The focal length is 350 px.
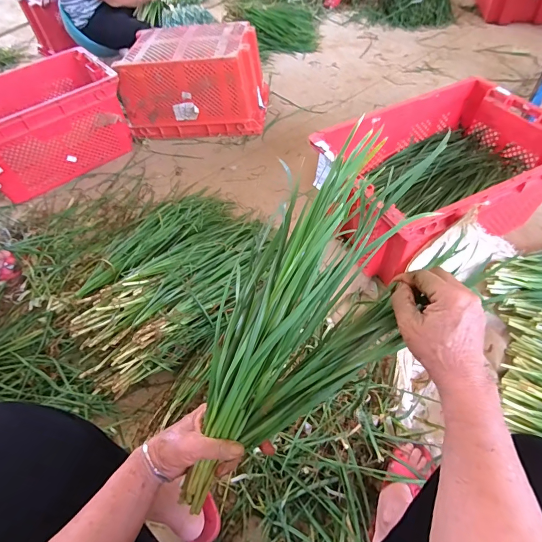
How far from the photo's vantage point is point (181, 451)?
40.1cm

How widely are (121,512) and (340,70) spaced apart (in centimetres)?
211.4

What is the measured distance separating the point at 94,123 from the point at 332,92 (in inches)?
44.88

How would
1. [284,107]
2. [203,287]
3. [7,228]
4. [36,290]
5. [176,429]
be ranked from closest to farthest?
[176,429] → [203,287] → [36,290] → [7,228] → [284,107]

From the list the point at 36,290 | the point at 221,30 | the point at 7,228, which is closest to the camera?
the point at 36,290

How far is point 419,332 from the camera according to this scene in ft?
1.113

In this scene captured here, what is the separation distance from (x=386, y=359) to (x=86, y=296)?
863 mm

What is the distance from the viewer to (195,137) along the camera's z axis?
1605 mm

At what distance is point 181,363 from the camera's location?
93.3cm

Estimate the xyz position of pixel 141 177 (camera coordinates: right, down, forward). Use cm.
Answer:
(-54.8, -39.4, 146.6)

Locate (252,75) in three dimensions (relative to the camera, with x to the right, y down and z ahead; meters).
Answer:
(-0.081, -0.845, 1.496)

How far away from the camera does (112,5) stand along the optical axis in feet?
5.864

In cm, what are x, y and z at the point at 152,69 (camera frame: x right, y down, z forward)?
(-48.5, -83.0, 142.5)

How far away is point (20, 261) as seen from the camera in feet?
3.871

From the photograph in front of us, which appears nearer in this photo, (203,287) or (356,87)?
(203,287)

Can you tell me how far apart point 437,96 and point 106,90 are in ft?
3.970

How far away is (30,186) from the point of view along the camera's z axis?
1420 millimetres

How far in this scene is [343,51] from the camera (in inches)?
80.89

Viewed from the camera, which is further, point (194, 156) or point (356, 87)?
point (356, 87)

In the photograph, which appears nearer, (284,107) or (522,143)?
(522,143)

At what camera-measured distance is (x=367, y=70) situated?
6.147ft

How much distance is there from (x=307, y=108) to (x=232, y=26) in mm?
490

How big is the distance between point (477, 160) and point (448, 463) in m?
1.055
